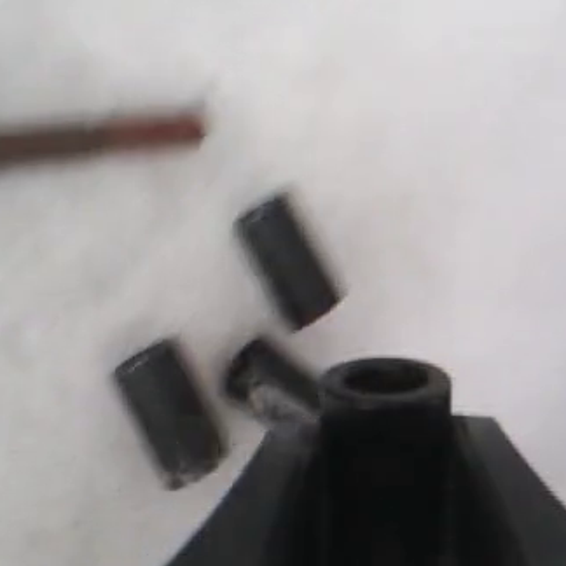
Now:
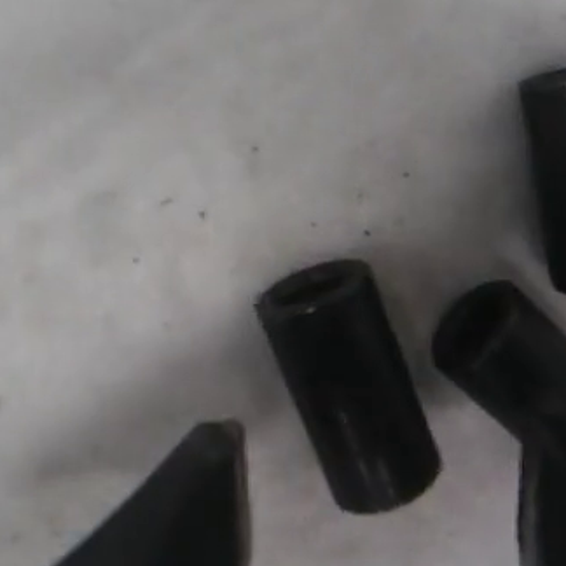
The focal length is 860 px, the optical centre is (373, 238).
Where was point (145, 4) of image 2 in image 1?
[107, 90]
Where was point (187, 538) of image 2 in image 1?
on the gripper
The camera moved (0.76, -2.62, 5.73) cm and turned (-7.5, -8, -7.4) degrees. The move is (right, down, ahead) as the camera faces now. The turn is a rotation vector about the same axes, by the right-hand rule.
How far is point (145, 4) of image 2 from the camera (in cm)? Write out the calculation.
Same point in image 1: (107, 90)
Lens distortion: small
With the camera's turn undone = (107, 90) rotated by (7.5, 8, 7.4) degrees = (255, -48)
Disparity in x = 255 - 145 = 110 px
Pixels from centre = 255 - 373 = -118 px
Depth = (focal length × move right - pixels from centre × move ahead) / disparity = (860 × 0.76 - (-118) × 5.73) / 110 = (653.6 - (-676.14)) / 110 = 1329.74 / 110 = 12.1 cm
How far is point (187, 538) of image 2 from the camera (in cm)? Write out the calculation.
Same point in image 1: it moves with the camera, so can't triangulate
Depth by eye ≈ 8.7 cm
